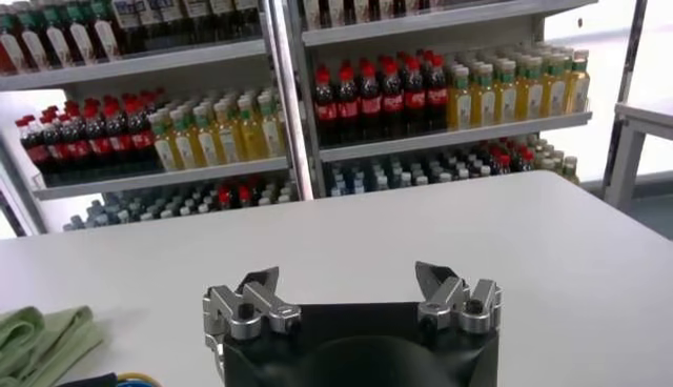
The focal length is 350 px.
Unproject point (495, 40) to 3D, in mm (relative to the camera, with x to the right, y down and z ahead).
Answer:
(609, -616, 1356)

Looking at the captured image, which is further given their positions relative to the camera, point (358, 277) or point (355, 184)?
point (355, 184)

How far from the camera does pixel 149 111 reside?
1152 millimetres

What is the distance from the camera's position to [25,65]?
3.518 ft

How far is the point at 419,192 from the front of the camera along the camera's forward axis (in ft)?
1.988

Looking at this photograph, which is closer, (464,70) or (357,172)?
(464,70)

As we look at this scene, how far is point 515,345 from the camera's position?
310 millimetres

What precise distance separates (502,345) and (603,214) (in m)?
0.293

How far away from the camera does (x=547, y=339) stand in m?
0.311

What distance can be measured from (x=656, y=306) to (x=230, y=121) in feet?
3.580

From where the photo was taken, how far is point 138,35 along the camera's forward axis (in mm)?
1048

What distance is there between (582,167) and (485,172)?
32.92 inches

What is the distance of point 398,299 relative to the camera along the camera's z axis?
38.1cm

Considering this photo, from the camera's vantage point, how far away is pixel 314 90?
109.0cm

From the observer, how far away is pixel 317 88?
1081mm

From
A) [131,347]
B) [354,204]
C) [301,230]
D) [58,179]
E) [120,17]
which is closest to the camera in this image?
[131,347]

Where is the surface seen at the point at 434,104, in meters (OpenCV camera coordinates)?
(0.299, -0.295, 1.103)

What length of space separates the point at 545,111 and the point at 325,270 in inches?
40.22

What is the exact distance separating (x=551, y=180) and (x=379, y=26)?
678 mm

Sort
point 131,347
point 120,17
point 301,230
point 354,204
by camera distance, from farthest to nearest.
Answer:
point 120,17, point 354,204, point 301,230, point 131,347

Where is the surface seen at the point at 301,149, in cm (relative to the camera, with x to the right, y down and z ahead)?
(-11.4, -13.9, 101.6)

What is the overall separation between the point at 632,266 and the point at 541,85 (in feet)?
2.859

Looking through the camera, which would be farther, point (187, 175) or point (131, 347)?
point (187, 175)
